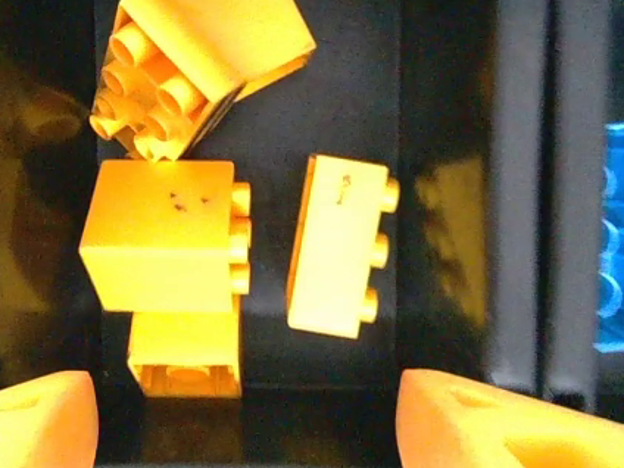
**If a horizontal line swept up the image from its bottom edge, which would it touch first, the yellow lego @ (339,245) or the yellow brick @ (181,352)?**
the yellow brick

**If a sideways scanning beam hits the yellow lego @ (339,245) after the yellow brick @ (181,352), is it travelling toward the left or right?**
right

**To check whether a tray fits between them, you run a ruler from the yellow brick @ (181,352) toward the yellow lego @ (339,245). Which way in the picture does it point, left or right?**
right

